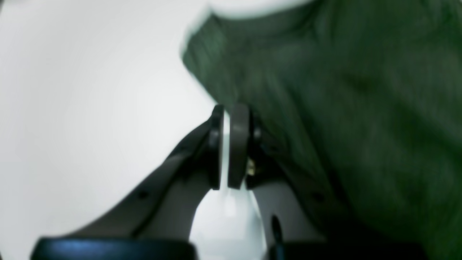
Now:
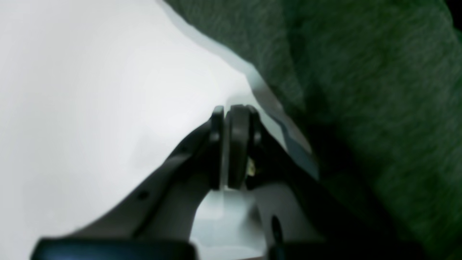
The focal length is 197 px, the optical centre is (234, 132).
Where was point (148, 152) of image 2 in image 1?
[201, 230]
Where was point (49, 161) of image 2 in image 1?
hidden
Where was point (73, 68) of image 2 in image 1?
[150, 159]
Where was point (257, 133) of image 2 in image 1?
on the gripper
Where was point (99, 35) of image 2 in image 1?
[174, 137]
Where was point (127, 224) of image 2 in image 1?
on the gripper
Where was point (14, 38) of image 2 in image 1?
[109, 135]
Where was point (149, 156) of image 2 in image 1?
[202, 233]
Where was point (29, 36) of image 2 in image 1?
[121, 135]
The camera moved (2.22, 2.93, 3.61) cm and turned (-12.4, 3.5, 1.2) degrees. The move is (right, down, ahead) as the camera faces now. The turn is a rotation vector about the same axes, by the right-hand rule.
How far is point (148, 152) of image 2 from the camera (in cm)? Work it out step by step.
In image 1: (201, 230)
Lens distortion: small
Without the rotation = (201, 230) rotated by (12.4, -3.5, -1.2) degrees = (193, 183)
Shift in x = 193 - 148 = 45 px
Pixels from centre = 193 - 234 = -41 px
Depth = (focal length × move right - pixels from centre × move ahead) / shift = (197 × 2.22 - (-41) × 3.61) / 45 = (437.34 - (-148.01)) / 45 = 585.35 / 45 = 13.0 cm
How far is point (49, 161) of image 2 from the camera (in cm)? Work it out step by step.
In image 1: hidden, so can't triangulate
Depth ≈ 13.2 cm
